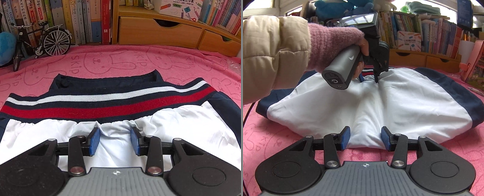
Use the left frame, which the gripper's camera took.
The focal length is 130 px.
(1) Measure how far the point at [143, 103] and the pink towel @ [116, 59] are from each other. Use a full sentence.
Solution: The point at [143, 103] and the pink towel @ [116, 59] are 14.1 centimetres apart.
(2) Measure how far the point at [70, 33] and the point at [135, 7] are from each other. Use a full sentence.
Solution: The point at [70, 33] and the point at [135, 7] are 17.0 centimetres apart.
(3) Measure how far the point at [37, 69] and the point at [68, 144] are from each other. Use a full sentence.
Solution: The point at [37, 69] and the point at [68, 144] are 22.4 centimetres apart.
(4) Measure how far the point at [92, 5] and the point at [130, 130] are from each other. Use a full sentence.
Solution: The point at [92, 5] and the point at [130, 130] are 26.3 centimetres apart.
(5) Tell me the distance from the viewpoint to the point at [135, 7]. Use a full sentence.
Solution: Looking through the camera, the point at [135, 7] is about 26.7 centimetres away.
(6) How much depth separates the point at [68, 144] from the pink towel @ [116, 59]? Use a full sentence.
Solution: The additional distance from the camera to the pink towel @ [116, 59], beyond the point at [68, 144], is 17.8 centimetres.
(7) Is the point at [92, 5] nearer than 50 centimetres to the camera or not?
Solution: Yes.
(8) How far is the point at [143, 103] from me, looking through this camera? Use a full sentence.
Solution: The estimated depth of the point at [143, 103] from the camera is 15.6 centimetres.
